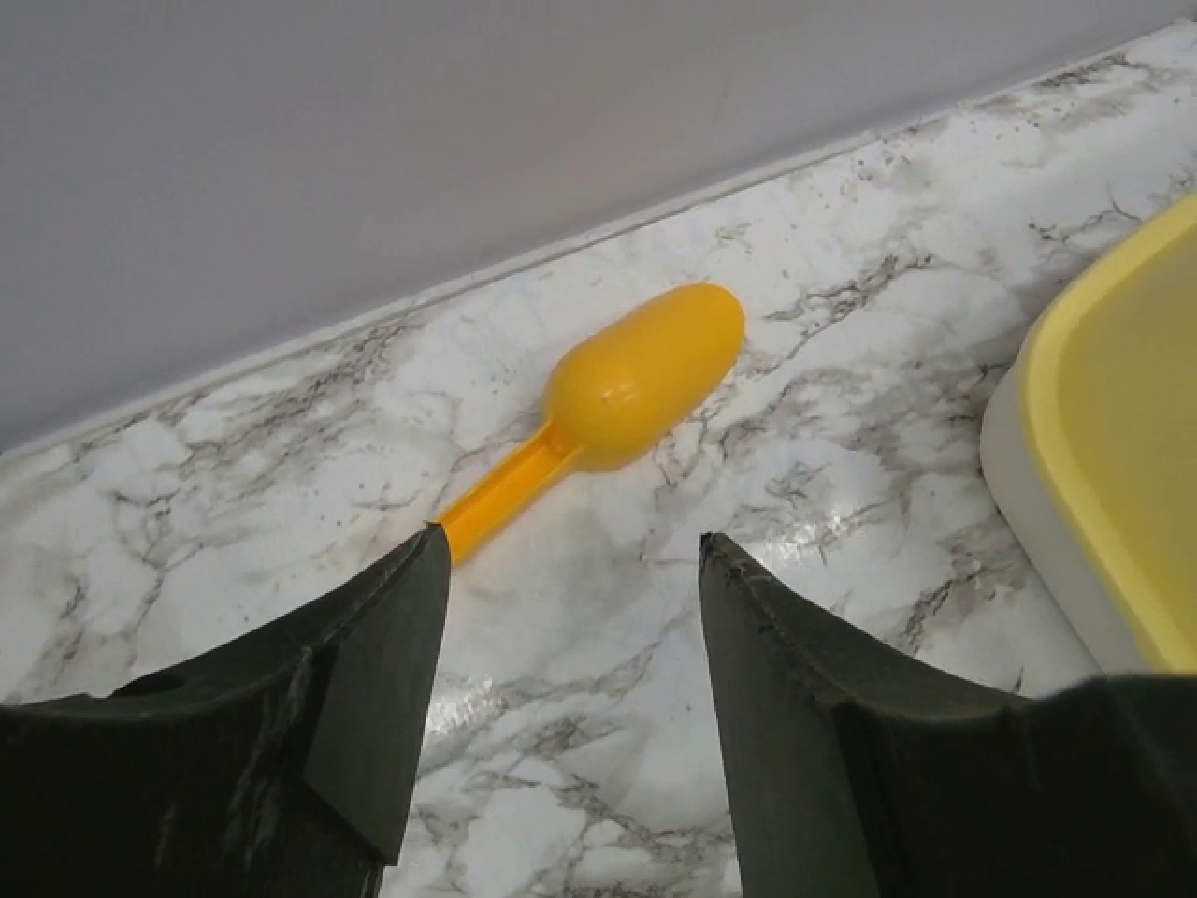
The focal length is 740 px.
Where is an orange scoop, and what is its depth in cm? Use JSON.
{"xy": [625, 384], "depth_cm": 32.8}
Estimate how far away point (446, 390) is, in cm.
36.3
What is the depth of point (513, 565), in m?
0.346
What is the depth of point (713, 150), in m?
0.373
